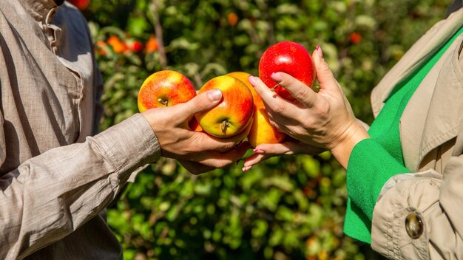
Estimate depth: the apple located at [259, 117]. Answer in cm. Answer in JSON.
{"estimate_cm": 96.9}
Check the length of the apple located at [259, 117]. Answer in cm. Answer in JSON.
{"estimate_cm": 9.0}
